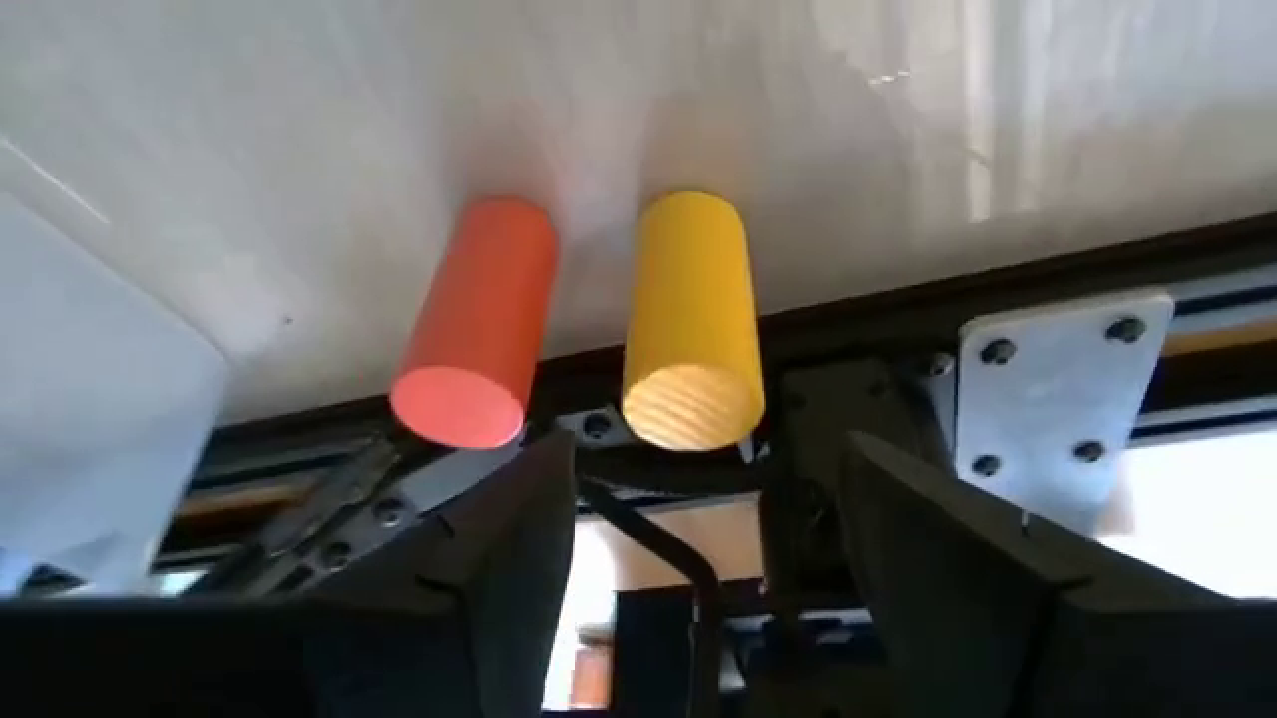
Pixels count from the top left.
Suppose someone exchanges the positions of the yellow wooden cylinder @ (x=691, y=314) and the orange wooden cylinder @ (x=479, y=324); where would the orange wooden cylinder @ (x=479, y=324) sit relative to the yellow wooden cylinder @ (x=691, y=314) in the photo, right or left? right
Which is horizontally closer to the left edge of the image, the orange wooden cylinder @ (x=479, y=324) or the yellow wooden cylinder @ (x=691, y=314)? the orange wooden cylinder
